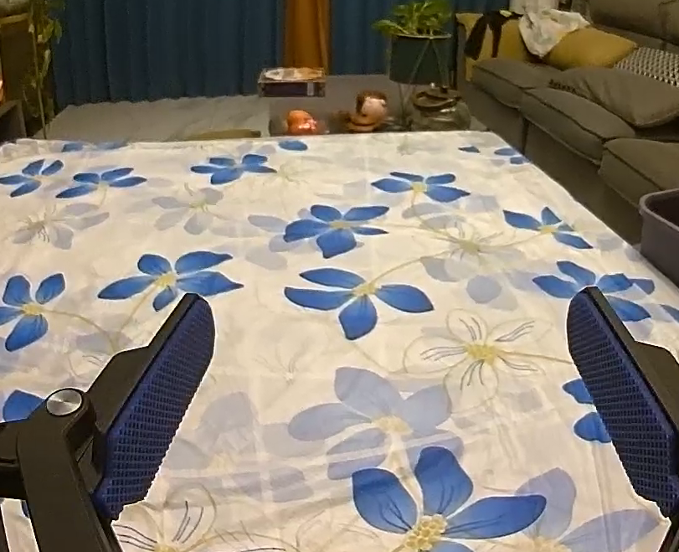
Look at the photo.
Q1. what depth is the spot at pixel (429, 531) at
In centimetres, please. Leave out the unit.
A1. 24.6

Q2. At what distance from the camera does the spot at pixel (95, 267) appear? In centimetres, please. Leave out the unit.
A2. 44.1

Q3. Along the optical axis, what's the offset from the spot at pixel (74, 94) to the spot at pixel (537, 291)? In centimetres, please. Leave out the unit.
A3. -270.6

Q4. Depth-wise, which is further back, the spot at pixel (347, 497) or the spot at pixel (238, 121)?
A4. spot at pixel (238, 121)

